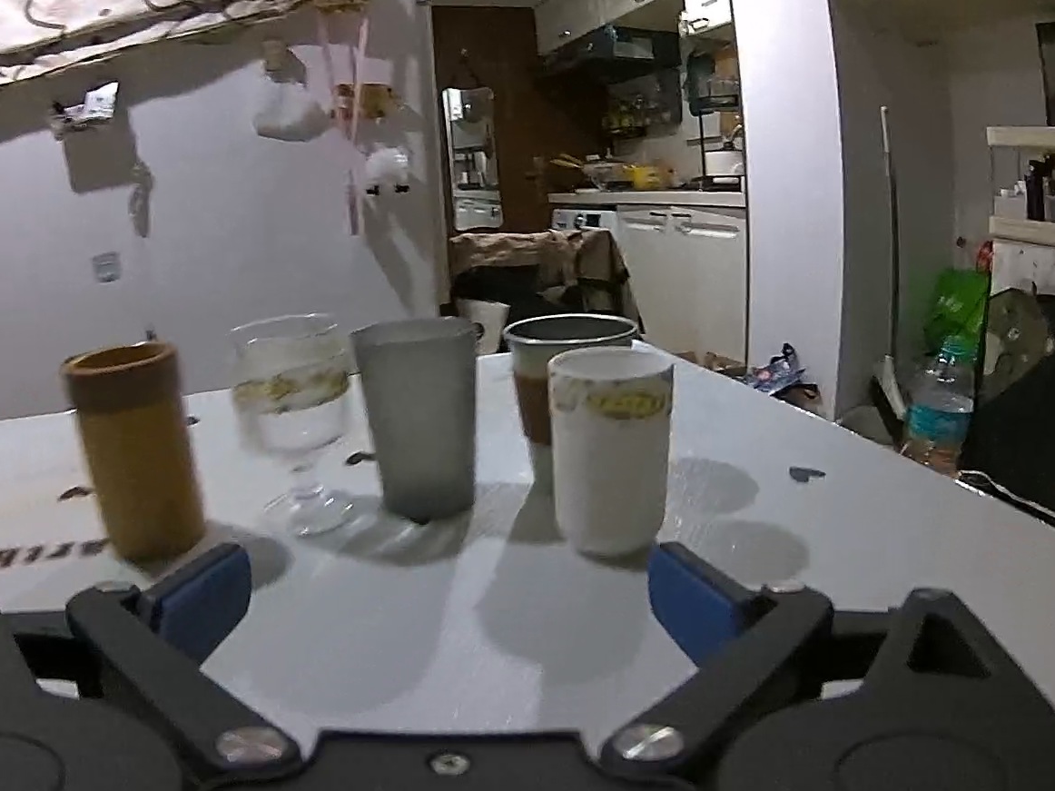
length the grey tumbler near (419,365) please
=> 122 mm
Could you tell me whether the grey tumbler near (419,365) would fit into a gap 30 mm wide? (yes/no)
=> no
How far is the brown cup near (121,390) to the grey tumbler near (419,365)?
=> 168 mm
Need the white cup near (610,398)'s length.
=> 110 mm
